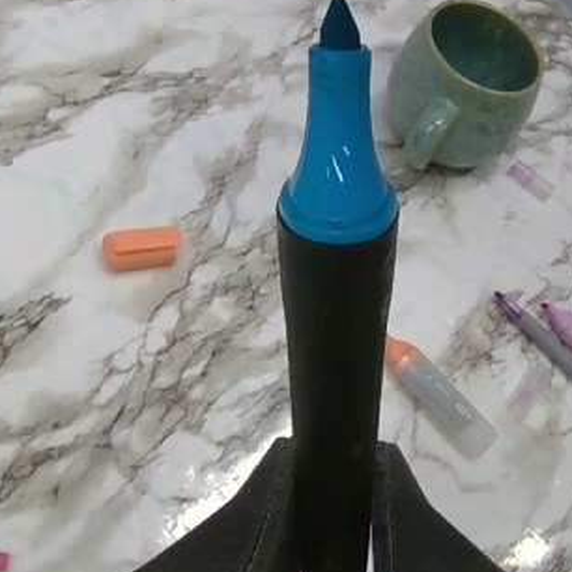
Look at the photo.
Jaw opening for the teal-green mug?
Approximately 101 mm.
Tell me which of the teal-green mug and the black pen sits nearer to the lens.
The black pen.
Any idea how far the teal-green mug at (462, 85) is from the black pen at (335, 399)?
Approximately 427 mm.
